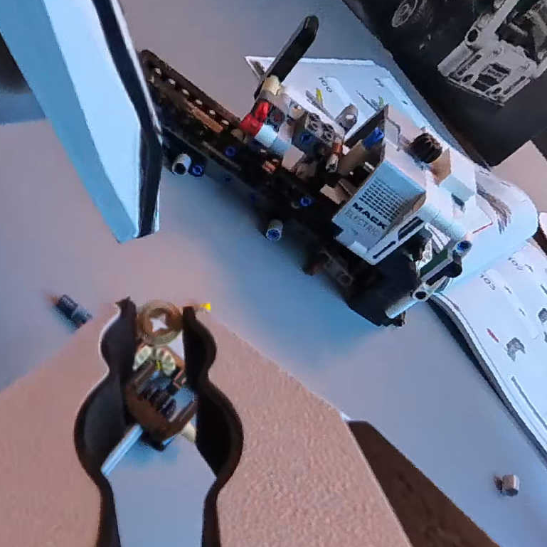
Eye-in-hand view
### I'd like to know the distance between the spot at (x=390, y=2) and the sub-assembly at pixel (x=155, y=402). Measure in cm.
Approx. 48.2 centimeters

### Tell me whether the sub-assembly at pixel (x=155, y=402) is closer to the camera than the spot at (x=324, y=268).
Yes

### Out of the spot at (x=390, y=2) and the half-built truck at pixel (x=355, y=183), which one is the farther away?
The spot at (x=390, y=2)

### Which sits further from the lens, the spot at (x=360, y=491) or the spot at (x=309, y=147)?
The spot at (x=309, y=147)

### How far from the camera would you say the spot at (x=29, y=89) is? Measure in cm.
Approx. 13.3 centimeters

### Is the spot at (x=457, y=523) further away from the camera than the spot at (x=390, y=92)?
No

